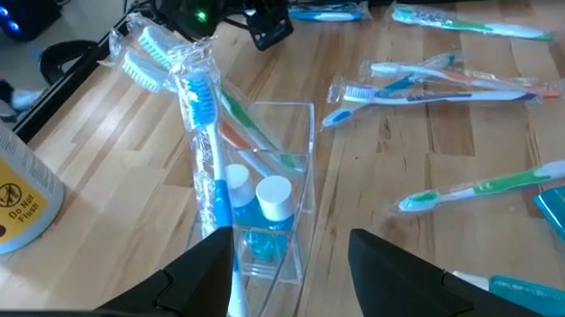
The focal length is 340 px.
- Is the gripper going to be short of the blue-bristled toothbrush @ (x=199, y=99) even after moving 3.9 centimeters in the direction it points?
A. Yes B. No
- A
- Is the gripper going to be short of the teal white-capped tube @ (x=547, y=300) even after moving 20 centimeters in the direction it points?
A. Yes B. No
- B
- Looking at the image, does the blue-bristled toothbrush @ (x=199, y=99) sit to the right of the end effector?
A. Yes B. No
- B
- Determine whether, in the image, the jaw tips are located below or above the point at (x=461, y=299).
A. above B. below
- A
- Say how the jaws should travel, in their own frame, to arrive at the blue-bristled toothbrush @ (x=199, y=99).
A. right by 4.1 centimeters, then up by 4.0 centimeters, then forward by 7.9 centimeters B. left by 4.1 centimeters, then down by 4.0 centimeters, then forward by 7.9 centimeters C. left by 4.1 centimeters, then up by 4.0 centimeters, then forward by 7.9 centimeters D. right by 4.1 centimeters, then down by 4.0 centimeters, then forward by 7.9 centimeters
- C
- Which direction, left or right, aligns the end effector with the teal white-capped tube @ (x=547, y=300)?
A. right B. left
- A
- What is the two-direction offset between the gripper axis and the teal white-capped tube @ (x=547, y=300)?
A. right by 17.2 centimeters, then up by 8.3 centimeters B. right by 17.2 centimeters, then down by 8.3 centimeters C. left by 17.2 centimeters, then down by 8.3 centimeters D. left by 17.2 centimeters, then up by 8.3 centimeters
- B
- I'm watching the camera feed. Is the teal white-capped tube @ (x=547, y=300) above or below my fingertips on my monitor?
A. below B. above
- A
